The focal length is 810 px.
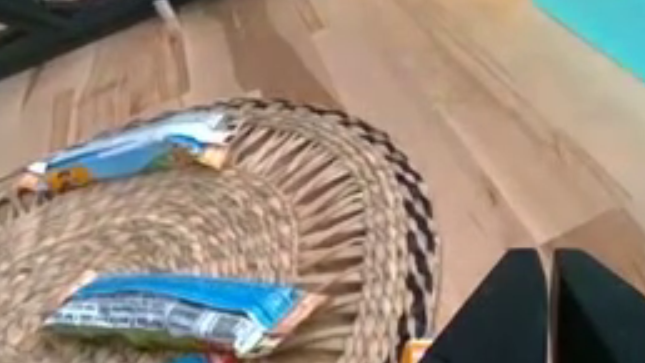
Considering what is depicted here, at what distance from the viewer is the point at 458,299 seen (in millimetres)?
324

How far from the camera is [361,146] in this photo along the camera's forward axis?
433 millimetres

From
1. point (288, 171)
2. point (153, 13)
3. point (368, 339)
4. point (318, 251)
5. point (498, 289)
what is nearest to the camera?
point (498, 289)

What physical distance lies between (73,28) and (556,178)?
1.653 ft

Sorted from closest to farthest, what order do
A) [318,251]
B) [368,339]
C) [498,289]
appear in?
[498,289], [368,339], [318,251]

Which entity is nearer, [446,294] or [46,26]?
[446,294]

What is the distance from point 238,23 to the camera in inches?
25.73

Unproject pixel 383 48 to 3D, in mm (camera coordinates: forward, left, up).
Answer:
(526, -40, 84)

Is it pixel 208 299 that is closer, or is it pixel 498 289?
pixel 498 289

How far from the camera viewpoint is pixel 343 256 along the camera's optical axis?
0.366 m

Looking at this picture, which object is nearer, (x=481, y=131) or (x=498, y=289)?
(x=498, y=289)

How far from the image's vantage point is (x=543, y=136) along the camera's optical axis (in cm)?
38.5

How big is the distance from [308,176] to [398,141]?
0.161ft

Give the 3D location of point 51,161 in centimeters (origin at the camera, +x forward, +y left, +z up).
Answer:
(52.3, 15.5, 1.3)

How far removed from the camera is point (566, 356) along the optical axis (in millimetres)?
85

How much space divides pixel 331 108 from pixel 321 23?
0.130 m

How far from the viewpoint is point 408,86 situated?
47.4 cm

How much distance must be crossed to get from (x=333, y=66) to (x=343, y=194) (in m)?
0.149

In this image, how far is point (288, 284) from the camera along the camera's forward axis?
14.42 inches

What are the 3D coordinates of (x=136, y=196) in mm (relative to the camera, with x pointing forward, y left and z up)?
(481, 99, -7)

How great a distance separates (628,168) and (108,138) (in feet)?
1.007

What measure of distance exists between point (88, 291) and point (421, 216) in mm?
149

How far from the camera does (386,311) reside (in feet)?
1.084
